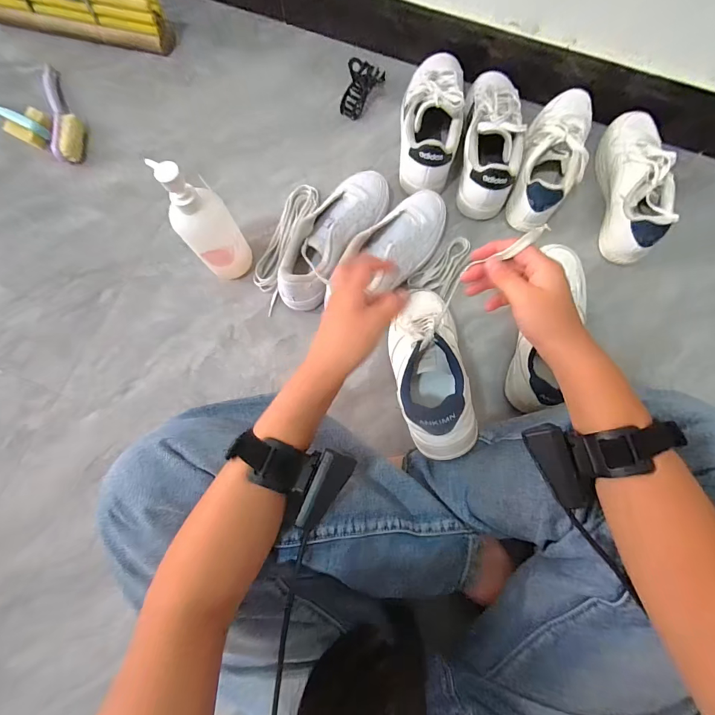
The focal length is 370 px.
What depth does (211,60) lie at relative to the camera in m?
0.723

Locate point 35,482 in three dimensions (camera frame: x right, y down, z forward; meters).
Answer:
(-0.484, 0.188, 0.562)

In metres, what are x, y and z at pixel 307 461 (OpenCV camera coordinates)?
(-0.043, 0.088, 0.319)

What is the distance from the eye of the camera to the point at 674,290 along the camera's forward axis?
0.591 m

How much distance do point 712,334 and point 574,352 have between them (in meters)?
0.440

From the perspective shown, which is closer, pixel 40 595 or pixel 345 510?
pixel 345 510

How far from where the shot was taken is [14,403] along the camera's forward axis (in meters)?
0.593

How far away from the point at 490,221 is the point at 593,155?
0.227 metres

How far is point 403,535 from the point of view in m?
0.389

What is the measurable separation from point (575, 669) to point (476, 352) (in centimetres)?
37.6

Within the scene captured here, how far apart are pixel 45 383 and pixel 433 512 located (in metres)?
0.606

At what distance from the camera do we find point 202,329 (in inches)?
23.84

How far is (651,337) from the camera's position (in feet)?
1.929

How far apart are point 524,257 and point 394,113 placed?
1.612 ft

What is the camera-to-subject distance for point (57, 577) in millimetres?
530

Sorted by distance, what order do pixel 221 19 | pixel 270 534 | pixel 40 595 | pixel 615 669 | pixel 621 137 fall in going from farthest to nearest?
pixel 221 19
pixel 621 137
pixel 40 595
pixel 615 669
pixel 270 534

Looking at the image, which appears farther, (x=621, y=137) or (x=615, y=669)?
(x=621, y=137)

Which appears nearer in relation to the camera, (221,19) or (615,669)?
(615,669)

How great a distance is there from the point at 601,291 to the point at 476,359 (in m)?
0.217

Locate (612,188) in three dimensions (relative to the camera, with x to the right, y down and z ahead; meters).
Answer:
(0.401, -0.266, 0.589)

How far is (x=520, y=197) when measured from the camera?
1.873 feet

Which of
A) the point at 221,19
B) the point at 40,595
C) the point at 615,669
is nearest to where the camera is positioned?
the point at 615,669

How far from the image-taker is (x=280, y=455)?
0.299 m
